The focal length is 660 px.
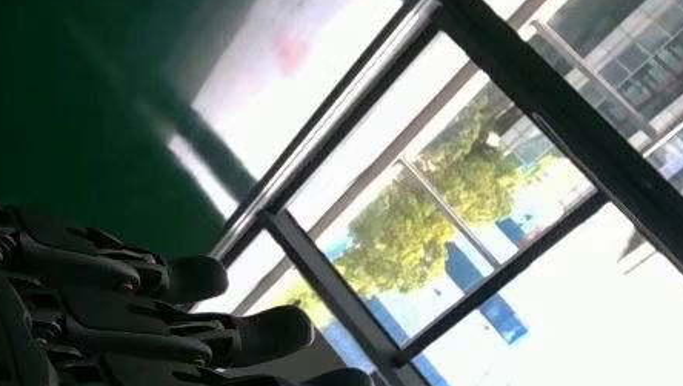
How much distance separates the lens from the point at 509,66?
2863 mm

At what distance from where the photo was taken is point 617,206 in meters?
2.74

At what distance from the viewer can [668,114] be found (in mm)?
2678

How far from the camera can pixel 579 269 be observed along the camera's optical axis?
2853mm

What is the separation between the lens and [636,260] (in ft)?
9.02

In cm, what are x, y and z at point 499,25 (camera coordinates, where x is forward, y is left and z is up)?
(286.8, -66.1, 71.2)

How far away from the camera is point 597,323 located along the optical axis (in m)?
2.84

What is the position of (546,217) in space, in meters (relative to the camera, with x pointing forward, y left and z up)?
(2.900, -0.864, -0.104)

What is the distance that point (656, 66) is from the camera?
2681 millimetres

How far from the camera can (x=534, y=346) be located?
2.97 meters

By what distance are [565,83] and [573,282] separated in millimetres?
826

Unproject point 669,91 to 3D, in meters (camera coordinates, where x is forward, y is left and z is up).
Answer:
(2.667, -1.263, 0.394)

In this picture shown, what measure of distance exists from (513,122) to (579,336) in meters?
0.94

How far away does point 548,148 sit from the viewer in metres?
2.87

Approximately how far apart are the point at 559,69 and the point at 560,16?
0.728 feet
